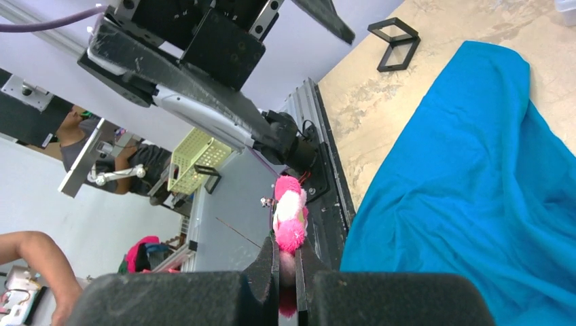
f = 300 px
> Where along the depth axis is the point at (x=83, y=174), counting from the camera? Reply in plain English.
It's 121.4 cm away.
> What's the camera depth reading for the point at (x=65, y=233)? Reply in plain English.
Somewhere near 243.1 cm.
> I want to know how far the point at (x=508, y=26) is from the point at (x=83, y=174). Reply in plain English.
My estimate is 144.7 cm.
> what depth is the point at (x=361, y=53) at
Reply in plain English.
The point at (x=361, y=53) sits about 70.0 cm away.
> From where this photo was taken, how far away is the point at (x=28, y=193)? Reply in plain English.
Looks like 243.6 cm.
